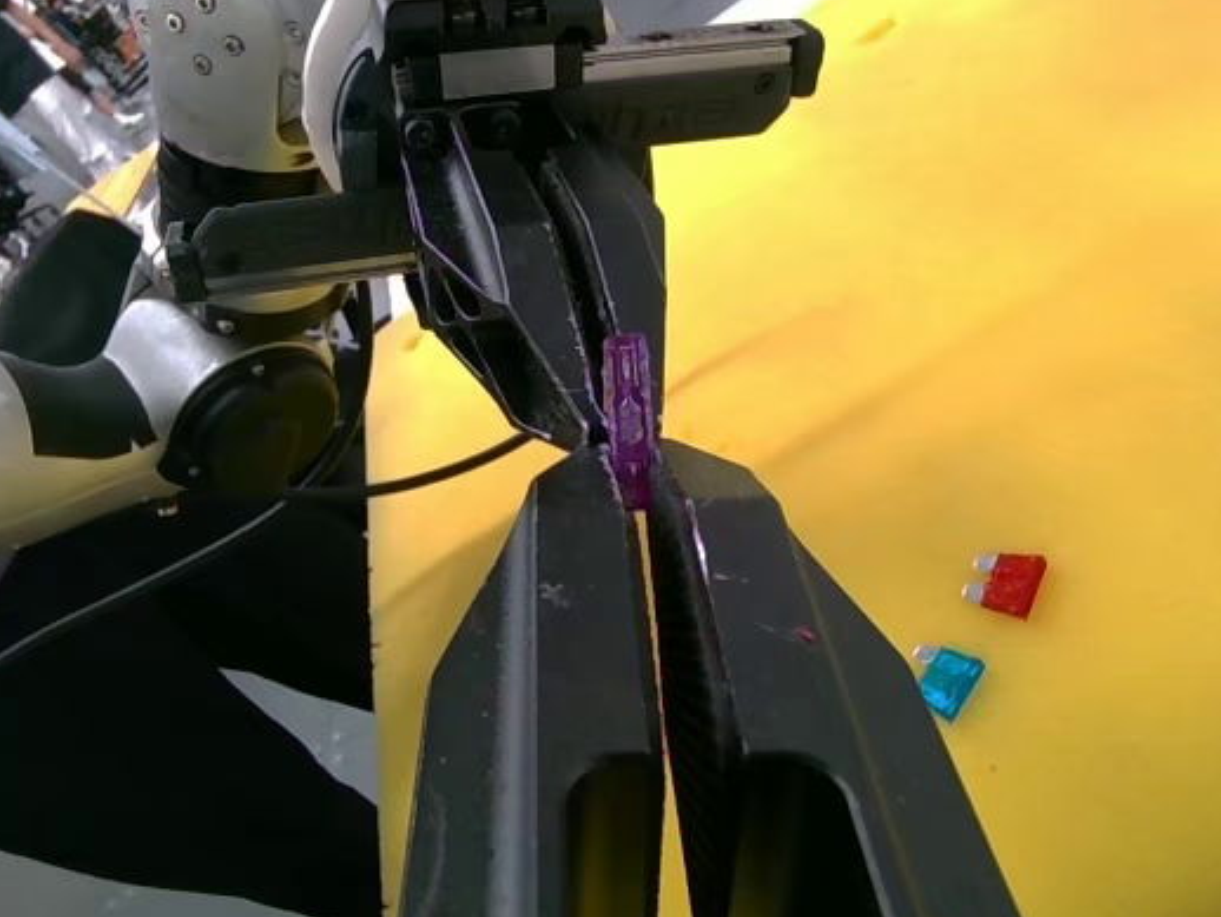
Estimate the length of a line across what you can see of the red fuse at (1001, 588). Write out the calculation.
Real span ≈ 1.6 cm
Edges: (995, 609), (1013, 555)
Span in pixels = √((1013 − 995)² + (609 − 555)²) = 57 px
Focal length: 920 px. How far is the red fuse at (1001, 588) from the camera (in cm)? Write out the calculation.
Depth = focal length × real span / span in pixels = 920 × 1.6 / 57 = 25.8 cm
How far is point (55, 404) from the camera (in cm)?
29.5
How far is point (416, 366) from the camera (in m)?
0.533
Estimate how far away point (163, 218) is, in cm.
29.1
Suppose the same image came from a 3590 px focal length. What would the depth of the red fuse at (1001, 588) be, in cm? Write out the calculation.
Depth = focal length × real span / span in pixels = 3590 × 1.6 / 57 = 100.8 cm
